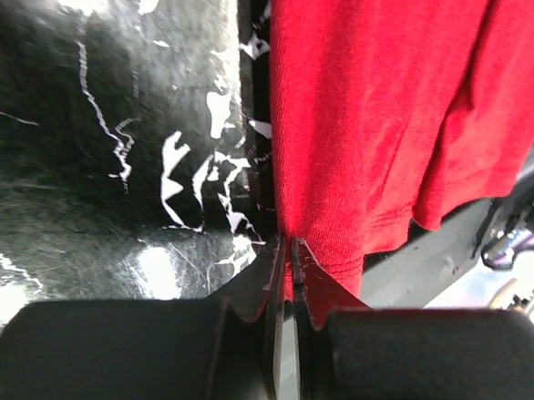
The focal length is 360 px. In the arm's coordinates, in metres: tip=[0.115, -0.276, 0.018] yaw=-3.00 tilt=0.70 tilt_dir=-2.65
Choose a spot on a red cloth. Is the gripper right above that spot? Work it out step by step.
Red cloth: at (414, 87)
Spot straight below the gripper: (288, 248)
Offset right in the picture ≈ 0.069 m
Offset up in the picture ≈ 0.054 m
Picture right, in the arm's axes = (cos(yaw), sin(yaw)) = (cos(-3.00), sin(-3.00)) = (-0.990, -0.141)
Picture up, in the arm's axes = (-sin(yaw), cos(yaw)) = (0.141, -0.990)
Move = offset right · picture right + offset up · picture up = 0.069 · (-0.990, -0.141) + 0.054 · (0.141, -0.990) = (-0.061, -0.063) m
Goal = tip + move = (0.115, -0.276) + (-0.061, -0.063) = (0.054, -0.339) m
Distance to move = √((-0.061)² + (-0.063)²) = 0.088 m
Lined up (within 0.02 m)? 0.088 ≥ 0.02, so no
